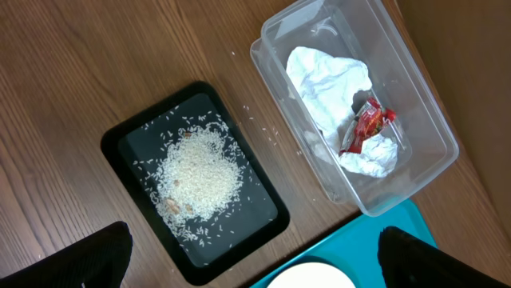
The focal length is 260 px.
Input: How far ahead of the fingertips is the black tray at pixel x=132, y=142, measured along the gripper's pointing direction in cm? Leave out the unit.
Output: 29.7
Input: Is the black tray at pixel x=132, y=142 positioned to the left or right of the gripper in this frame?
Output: left
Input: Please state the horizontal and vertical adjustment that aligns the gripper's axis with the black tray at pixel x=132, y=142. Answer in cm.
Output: left 19.8, then down 10.4
